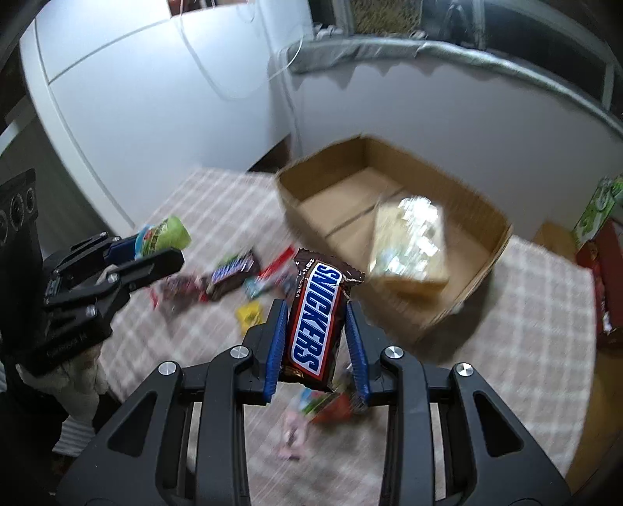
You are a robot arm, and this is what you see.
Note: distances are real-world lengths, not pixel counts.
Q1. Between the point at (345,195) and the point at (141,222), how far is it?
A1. Around 0.427m.

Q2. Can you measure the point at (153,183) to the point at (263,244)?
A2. Around 0.344m.

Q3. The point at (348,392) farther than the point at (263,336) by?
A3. Around 0.085m.

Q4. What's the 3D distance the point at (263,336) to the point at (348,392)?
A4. Around 0.131m.

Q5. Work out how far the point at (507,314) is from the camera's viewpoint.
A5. Around 0.193m.

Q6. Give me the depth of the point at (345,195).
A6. Around 0.342m.

